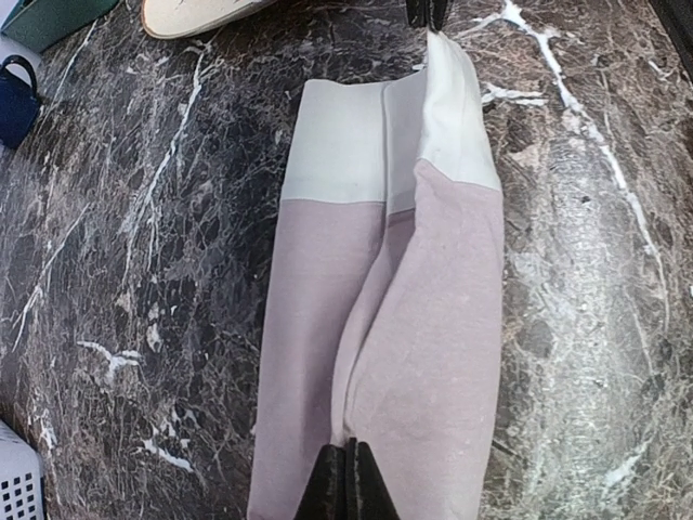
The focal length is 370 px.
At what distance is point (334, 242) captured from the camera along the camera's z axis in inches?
6.57

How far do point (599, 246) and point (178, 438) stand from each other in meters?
0.236

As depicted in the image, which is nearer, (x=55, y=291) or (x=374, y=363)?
(x=374, y=363)

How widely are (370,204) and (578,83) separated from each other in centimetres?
13.5

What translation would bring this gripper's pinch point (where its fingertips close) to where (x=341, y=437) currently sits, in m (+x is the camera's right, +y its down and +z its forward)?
(-0.001, -0.002, 0.009)

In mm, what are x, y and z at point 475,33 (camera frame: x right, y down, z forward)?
(81, -134, 179)

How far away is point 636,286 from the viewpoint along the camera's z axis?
130 mm

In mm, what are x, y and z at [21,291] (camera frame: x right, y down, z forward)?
(-294, 28, 258)

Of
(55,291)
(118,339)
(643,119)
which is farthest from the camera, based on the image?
(55,291)

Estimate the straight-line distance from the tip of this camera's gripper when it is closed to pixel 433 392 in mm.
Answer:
40

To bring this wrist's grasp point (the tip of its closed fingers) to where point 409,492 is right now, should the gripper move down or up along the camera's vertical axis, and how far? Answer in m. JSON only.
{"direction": "down", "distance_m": 0.028}

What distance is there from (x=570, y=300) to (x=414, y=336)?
3.08 inches

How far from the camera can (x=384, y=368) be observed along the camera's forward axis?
11.7 cm

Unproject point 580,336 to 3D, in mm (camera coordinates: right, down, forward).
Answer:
(105, 32, 134)

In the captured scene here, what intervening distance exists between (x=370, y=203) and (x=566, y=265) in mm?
94

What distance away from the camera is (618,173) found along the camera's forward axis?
141mm

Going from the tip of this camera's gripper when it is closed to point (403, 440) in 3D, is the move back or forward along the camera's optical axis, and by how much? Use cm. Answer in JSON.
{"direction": "forward", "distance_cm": 2.2}

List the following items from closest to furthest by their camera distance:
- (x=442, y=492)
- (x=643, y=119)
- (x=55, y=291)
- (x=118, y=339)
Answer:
(x=442, y=492) < (x=643, y=119) < (x=118, y=339) < (x=55, y=291)

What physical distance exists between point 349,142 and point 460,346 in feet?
0.365

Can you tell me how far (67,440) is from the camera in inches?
8.12

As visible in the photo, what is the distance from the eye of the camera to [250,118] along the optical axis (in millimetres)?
209

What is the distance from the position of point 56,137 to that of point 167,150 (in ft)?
0.627

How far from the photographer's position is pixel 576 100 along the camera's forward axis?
0.154m

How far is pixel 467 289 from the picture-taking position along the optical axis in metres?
0.121

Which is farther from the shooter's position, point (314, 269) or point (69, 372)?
point (69, 372)

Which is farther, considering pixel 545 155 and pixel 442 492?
pixel 545 155

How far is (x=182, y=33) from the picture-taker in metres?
0.217
